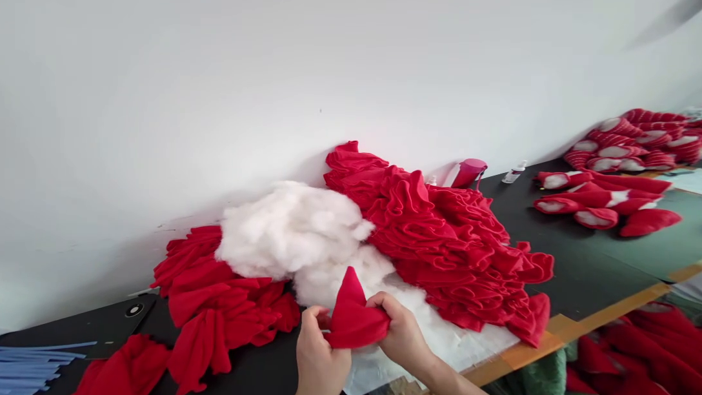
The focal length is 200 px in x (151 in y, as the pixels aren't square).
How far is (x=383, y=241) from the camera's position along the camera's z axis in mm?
453

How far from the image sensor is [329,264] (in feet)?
1.51

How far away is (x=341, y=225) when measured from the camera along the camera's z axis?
1.380 ft

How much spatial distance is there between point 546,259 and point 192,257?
78.9 centimetres

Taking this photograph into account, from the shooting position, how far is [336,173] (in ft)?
1.78

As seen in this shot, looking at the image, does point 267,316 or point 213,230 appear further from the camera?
point 213,230

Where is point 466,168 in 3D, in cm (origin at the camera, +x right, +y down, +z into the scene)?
(40.4, -13.7, 83.8)

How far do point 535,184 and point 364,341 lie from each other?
112.6cm

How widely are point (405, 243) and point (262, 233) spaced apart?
11.35 inches

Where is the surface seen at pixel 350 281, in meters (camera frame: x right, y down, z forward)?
(-0.001, 0.185, 0.335)

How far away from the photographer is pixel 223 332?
0.35m

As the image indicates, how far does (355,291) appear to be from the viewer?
0.32m

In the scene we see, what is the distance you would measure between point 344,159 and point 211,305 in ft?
1.83

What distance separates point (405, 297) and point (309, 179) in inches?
17.39

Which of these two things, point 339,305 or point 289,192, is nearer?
point 339,305

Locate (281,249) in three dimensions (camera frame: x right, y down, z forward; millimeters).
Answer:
(-148, 147, 405)

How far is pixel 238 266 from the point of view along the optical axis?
1.389ft

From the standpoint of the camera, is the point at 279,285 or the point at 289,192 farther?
the point at 279,285

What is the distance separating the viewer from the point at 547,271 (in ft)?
1.55

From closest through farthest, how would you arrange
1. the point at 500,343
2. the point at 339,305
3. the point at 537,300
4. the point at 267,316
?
the point at 339,305
the point at 267,316
the point at 500,343
the point at 537,300

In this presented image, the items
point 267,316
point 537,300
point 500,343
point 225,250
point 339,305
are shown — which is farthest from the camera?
point 537,300

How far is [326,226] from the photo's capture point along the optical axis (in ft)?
1.35

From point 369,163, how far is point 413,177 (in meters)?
0.17
